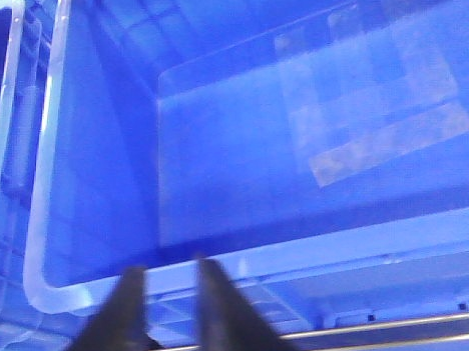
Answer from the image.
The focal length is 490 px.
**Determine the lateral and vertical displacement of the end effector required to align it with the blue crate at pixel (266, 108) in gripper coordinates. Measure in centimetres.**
right by 10.0; down by 4.5

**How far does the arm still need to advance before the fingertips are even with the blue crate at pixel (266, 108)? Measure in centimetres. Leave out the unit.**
36.8

